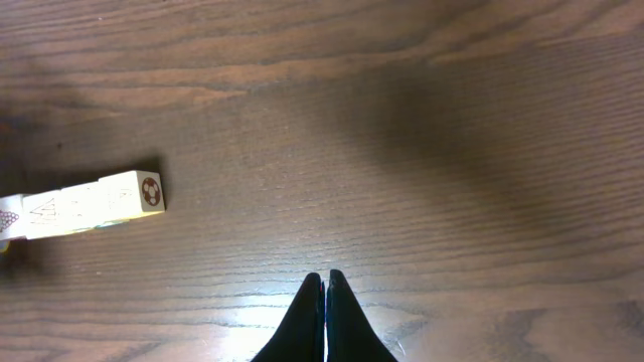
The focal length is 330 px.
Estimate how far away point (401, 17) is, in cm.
24.1
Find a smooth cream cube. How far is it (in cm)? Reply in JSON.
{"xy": [133, 186], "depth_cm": 22.3}
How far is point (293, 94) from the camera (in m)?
0.246
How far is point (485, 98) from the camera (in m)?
0.230
